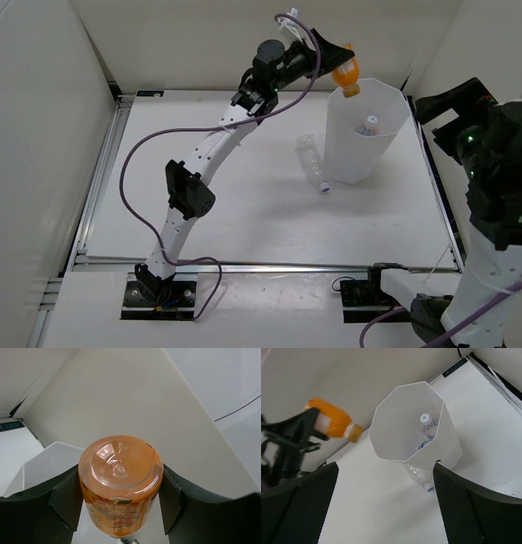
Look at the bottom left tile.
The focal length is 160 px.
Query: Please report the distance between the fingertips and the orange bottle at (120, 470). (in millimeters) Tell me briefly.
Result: The orange bottle at (120, 470) sits 37 millimeters from the gripper's fingertips.
